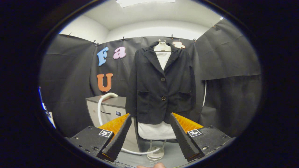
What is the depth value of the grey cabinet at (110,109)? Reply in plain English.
Its depth is about 481 millimetres.
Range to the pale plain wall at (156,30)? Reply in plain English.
1052 millimetres.
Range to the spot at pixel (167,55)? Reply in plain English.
It's about 480 millimetres away.
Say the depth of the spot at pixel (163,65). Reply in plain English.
Close to 479 millimetres.
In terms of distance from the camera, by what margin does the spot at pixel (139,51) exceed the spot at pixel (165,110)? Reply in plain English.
The spot at pixel (139,51) is 105 millimetres farther back.
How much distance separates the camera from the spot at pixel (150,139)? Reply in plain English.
371 millimetres.
